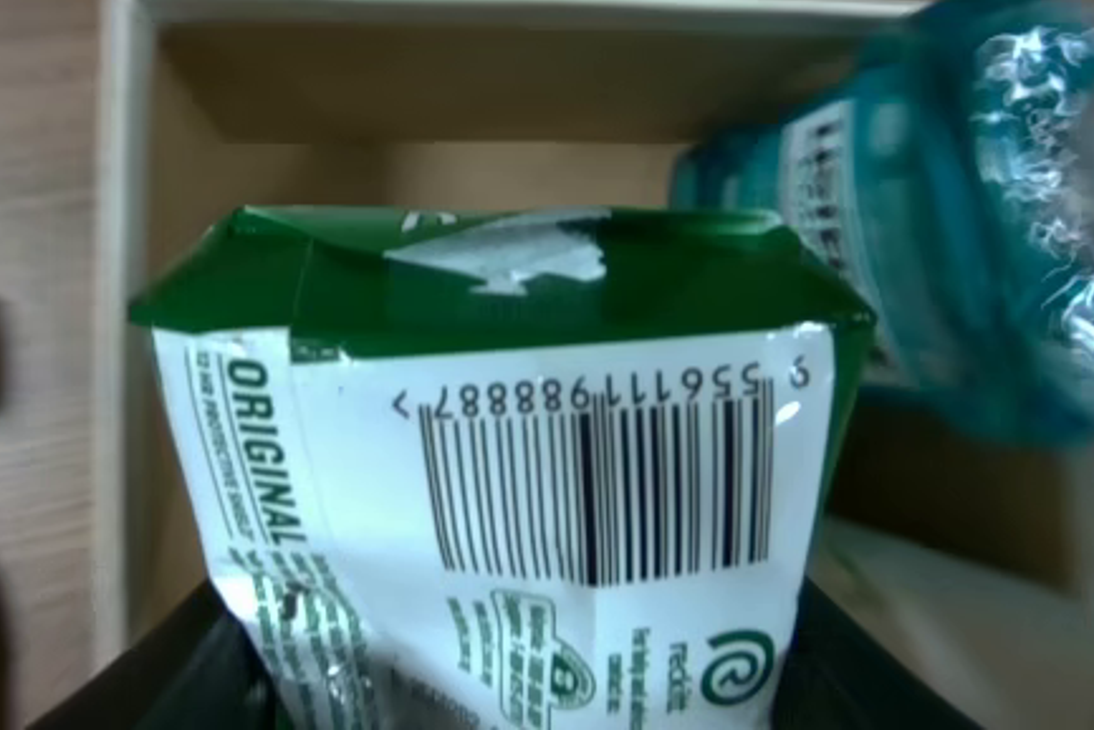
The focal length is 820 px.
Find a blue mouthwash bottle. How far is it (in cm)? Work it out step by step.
Location: (915, 173)
Endpoints: (859, 58), (1092, 434)
Size in pixels = √((1092 − 859)² + (434 − 58)²) = 442 px
True size ≈ 7.2 cm
Distance from the camera = focal length × true size / size in pixels = 820 × 7.2 / 442 = 13.4 cm
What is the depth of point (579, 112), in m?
0.218
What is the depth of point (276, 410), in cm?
6.1
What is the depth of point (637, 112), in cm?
22.0
